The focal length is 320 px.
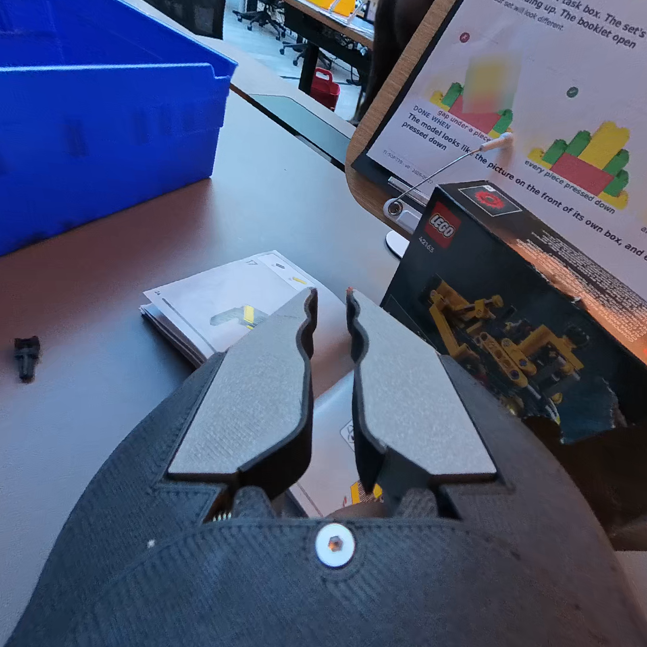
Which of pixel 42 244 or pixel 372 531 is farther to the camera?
pixel 42 244

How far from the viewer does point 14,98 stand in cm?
16.9

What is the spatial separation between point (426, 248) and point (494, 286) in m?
0.05

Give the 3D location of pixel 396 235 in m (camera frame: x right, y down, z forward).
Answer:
(0.085, -0.101, 0.368)

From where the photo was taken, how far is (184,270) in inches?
9.64

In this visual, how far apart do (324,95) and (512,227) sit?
3.00 metres

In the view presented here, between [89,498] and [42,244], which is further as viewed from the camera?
[42,244]

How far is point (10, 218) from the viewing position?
7.85 inches

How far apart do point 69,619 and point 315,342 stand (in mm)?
182

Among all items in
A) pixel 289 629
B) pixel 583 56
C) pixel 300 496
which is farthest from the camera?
pixel 583 56

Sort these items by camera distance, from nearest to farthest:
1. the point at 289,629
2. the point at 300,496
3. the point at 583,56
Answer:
the point at 289,629 < the point at 300,496 < the point at 583,56

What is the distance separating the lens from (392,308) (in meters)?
0.24

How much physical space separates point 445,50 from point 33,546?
374 mm

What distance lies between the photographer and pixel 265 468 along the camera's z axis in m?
0.07

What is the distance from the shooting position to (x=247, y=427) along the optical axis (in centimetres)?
7.4

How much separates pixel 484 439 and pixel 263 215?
11.86 inches

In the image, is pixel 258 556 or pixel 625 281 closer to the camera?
pixel 258 556

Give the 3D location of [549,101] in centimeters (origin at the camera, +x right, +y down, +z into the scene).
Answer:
(15.7, -15.4, 21.9)

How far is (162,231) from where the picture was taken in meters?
0.27

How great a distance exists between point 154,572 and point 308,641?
24 millimetres

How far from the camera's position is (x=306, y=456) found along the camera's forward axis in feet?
0.26

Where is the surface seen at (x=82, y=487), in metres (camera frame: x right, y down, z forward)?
(-0.105, 0.071, 0.146)

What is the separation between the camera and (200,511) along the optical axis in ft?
0.19
